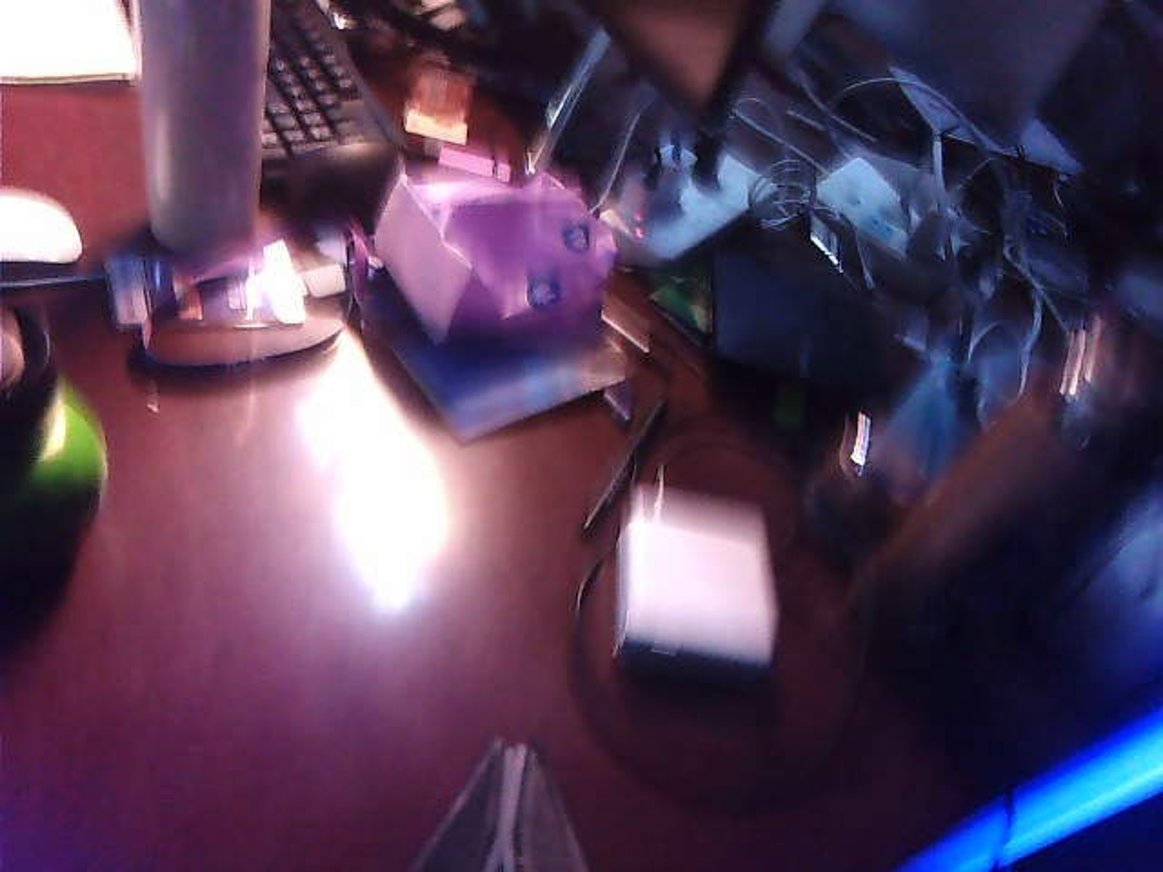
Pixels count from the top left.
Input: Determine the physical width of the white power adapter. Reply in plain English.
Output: Measured across, the white power adapter comes to 3.4 inches.
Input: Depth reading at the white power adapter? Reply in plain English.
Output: The depth of the white power adapter is 17.1 inches.
